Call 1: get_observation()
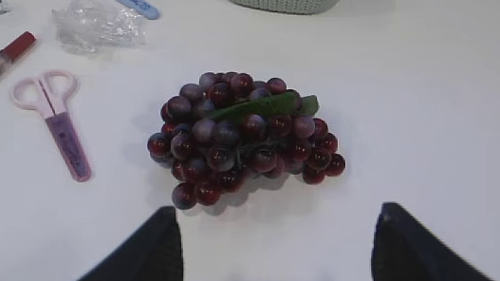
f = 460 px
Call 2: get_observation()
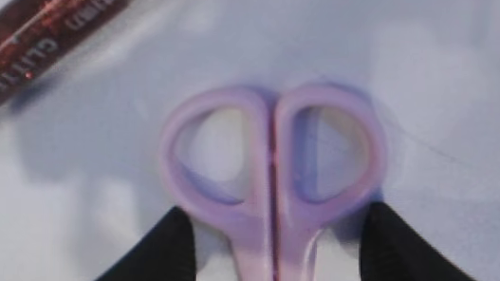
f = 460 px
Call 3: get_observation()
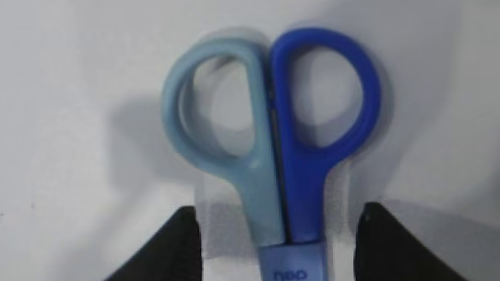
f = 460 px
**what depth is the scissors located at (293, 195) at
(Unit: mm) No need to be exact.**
118

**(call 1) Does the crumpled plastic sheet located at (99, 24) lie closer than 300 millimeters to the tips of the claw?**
No

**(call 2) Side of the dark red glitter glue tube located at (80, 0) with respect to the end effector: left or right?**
left

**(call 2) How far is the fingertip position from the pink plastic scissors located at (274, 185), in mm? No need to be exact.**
13

